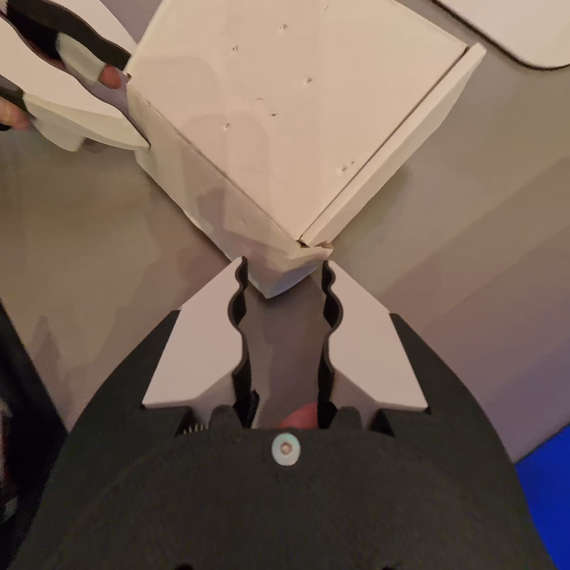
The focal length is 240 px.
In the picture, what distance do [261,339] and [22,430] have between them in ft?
0.609

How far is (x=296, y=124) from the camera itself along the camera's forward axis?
118 millimetres

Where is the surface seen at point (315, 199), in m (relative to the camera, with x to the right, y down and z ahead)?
(0.015, -0.041, 0.115)

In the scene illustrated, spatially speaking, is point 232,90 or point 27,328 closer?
point 232,90

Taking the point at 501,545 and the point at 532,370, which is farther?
the point at 532,370

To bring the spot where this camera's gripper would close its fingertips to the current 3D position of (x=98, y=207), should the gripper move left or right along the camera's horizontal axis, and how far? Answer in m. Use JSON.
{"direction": "left", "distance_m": 0.153}

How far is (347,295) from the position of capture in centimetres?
10.2

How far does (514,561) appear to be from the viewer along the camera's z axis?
3.7 cm

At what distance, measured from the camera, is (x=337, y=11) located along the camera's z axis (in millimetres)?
112

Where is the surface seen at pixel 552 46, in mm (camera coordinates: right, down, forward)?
(184, -164, 164)

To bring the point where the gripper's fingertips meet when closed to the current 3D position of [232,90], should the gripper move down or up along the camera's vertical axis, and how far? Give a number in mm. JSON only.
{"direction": "up", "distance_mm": 88}

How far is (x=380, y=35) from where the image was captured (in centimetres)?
10.7

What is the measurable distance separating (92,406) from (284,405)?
0.120 metres

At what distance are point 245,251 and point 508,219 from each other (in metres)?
0.173

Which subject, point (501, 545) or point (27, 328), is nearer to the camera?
point (501, 545)

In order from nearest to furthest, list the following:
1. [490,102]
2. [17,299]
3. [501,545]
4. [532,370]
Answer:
[501,545] → [532,370] → [490,102] → [17,299]

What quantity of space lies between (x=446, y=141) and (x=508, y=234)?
0.252ft

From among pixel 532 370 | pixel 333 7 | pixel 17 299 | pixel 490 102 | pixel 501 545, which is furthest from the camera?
pixel 17 299

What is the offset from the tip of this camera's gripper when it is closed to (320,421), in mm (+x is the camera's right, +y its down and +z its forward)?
(22, 103, 2)

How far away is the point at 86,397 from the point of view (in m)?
0.175

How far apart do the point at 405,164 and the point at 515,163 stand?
7.0cm

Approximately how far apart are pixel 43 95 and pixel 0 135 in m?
0.166

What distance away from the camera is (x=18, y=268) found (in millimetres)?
196

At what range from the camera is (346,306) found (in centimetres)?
9.5

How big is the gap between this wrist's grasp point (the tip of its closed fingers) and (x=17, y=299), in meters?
0.221

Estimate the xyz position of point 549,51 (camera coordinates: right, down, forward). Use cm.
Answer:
(18.2, -16.0, 16.4)

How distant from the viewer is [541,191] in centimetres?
15.7
